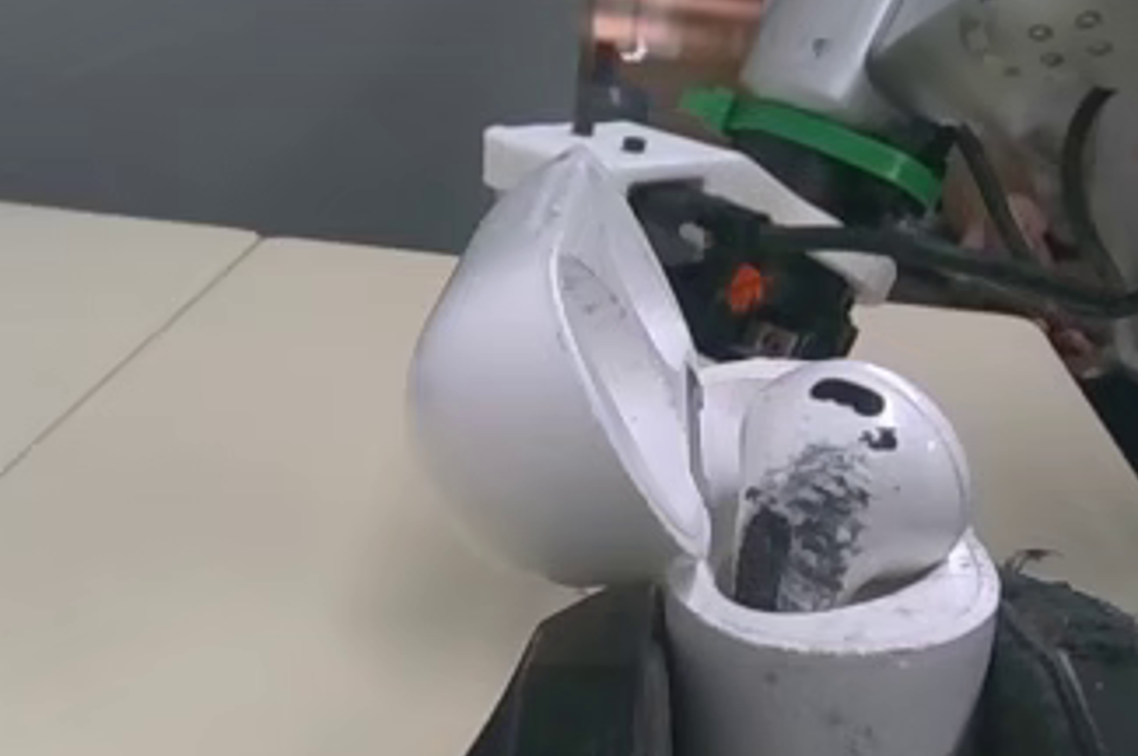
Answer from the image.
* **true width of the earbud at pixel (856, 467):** 0.5 in
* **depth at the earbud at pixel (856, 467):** 3.3 in
